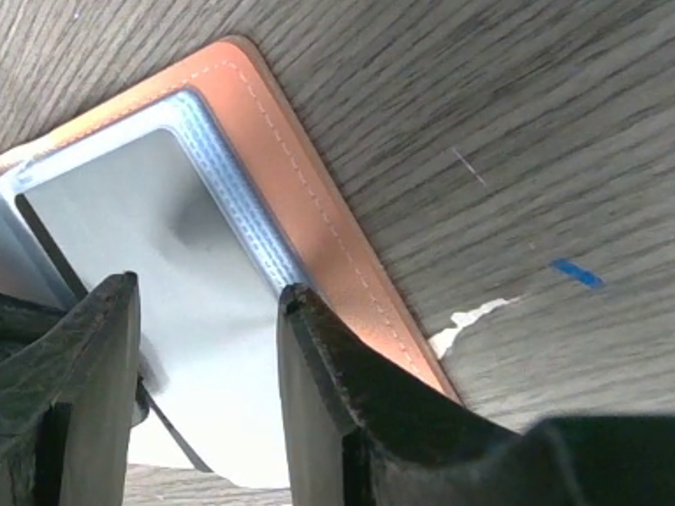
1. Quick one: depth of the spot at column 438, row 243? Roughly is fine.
~5 in.
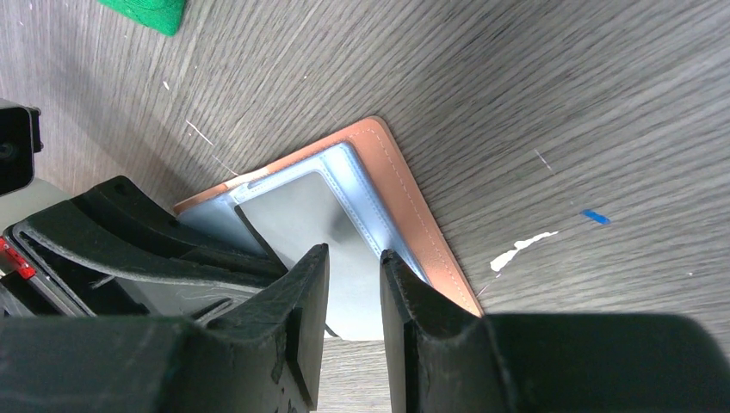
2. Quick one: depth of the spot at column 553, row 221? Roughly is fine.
~5 in.
